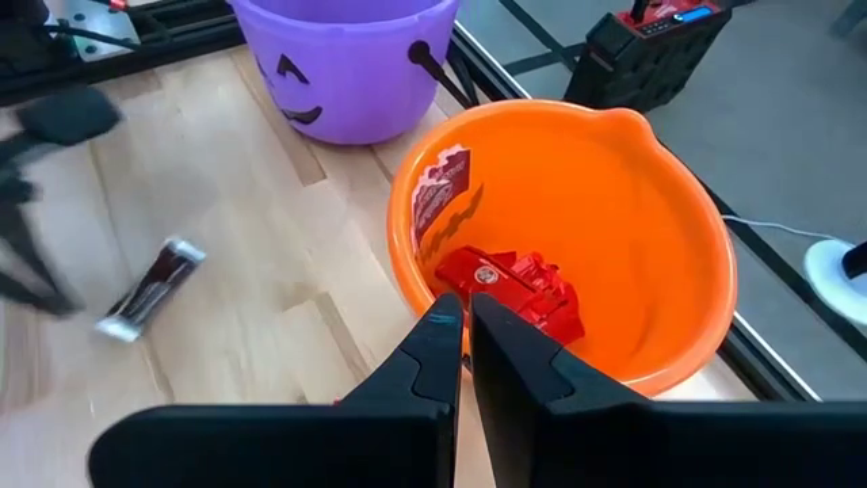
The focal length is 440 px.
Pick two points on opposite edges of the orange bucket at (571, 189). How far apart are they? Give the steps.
Real span ≈ 16.6 cm
Edges: (401, 168), (734, 287)
Span in the image = √((734 − 401)² + (287 − 168)²) = 354 px
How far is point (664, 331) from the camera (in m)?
0.217
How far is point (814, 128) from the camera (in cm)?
176.8
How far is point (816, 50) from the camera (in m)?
2.058
